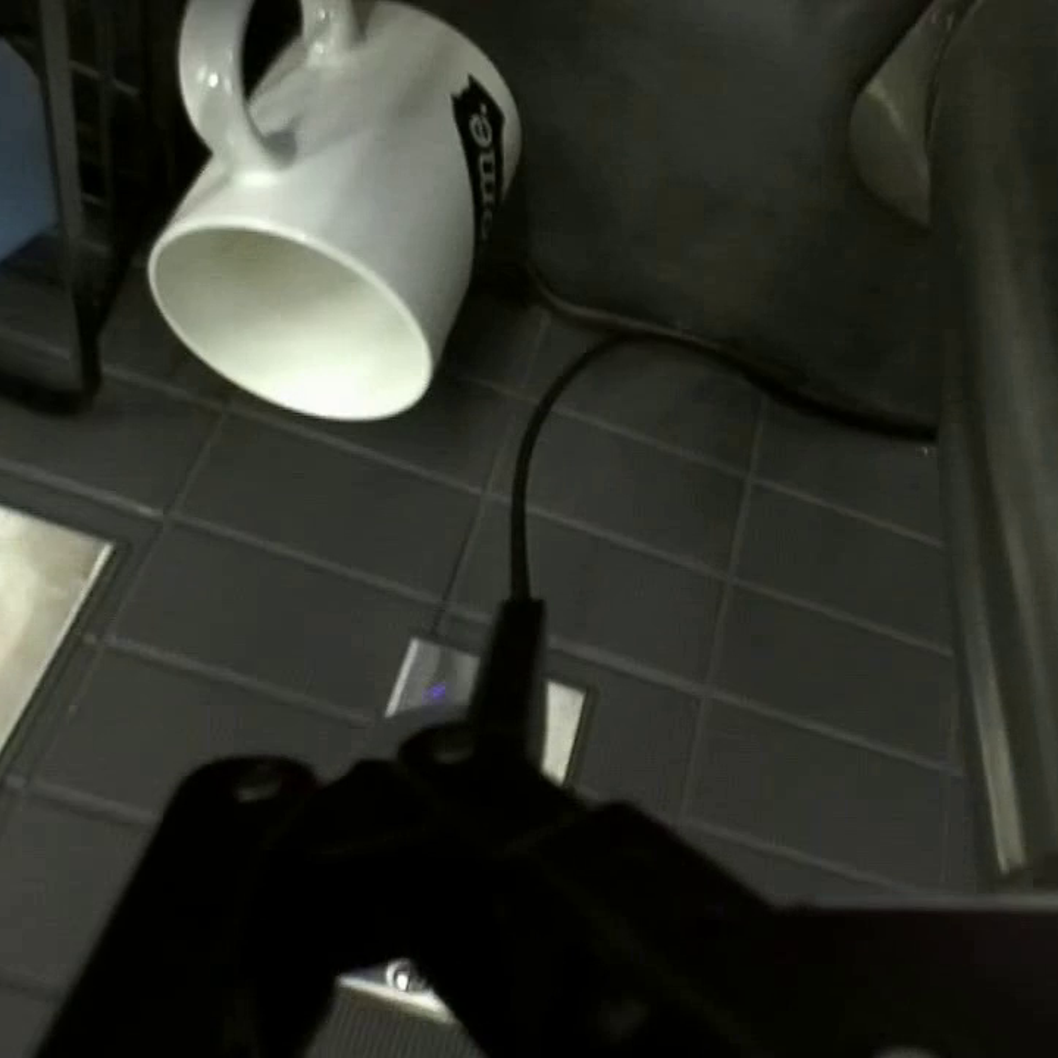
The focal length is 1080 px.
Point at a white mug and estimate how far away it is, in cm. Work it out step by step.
Pixel: (322, 237)
Opposite edges: (193, 185), (488, 227)
Span in pixels = sqrt((488 - 193)^2 + (227 - 185)^2) = 298 px
Physical span ≈ 8.5 cm
Depth = focal length * physical span / span in pixels = 1080 * 8.5 / 298 = 30.8 cm
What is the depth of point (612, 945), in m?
0.082
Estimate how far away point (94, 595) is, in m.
0.340
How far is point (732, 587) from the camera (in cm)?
41.1
